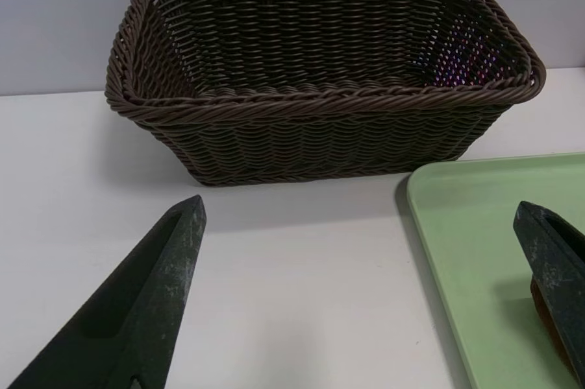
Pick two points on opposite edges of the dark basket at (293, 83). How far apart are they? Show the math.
True size: about 28.4 cm
Edges: (106, 86), (542, 86)
Size in the image = 542 - 106 = 436 px
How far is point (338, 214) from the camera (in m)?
0.332
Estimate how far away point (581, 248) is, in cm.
9.5
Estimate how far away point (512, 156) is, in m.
0.358
